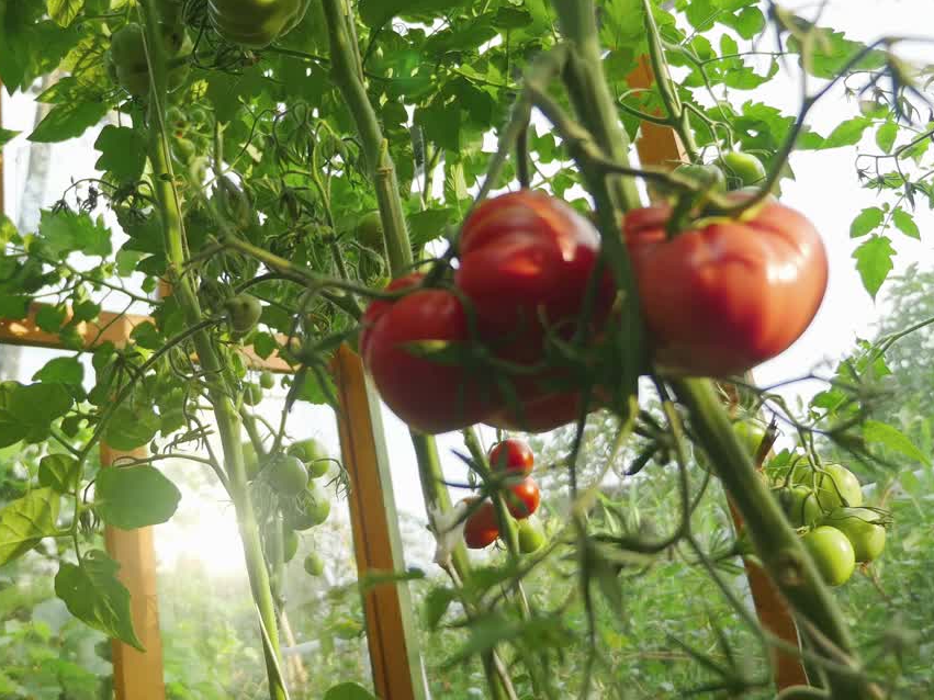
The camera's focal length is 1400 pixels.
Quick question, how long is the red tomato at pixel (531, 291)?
approximately 91 millimetres
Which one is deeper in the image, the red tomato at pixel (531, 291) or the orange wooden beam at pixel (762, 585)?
the orange wooden beam
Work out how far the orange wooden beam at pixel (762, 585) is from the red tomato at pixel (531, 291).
approximately 1053 millimetres
